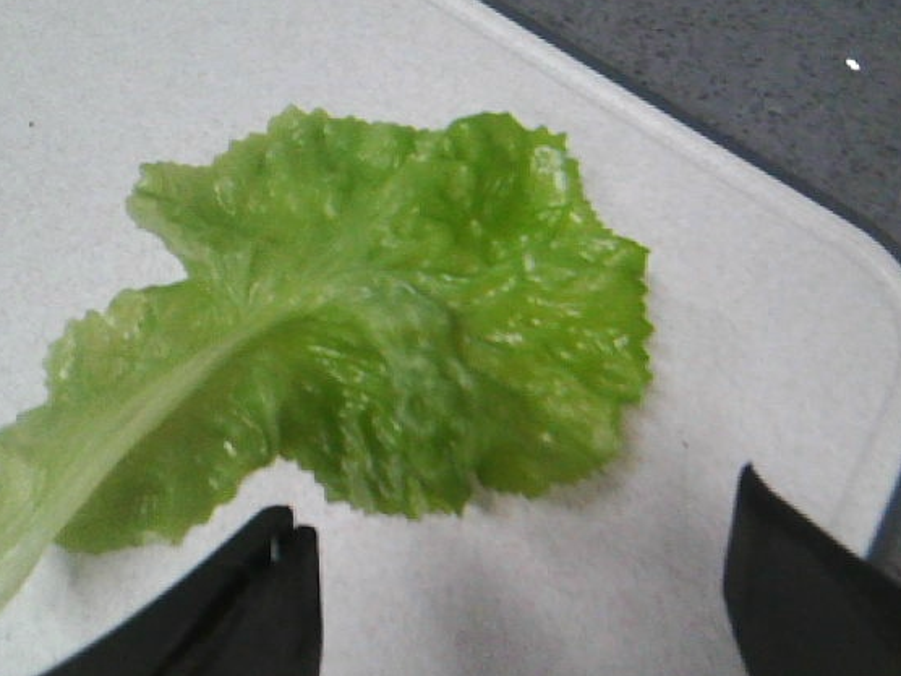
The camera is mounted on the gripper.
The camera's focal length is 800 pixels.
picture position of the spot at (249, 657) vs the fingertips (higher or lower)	lower
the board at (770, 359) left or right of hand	right
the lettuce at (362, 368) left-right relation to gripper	left
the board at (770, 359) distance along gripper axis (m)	0.103
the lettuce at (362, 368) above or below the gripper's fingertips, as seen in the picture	above
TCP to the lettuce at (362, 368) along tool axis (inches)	2.8
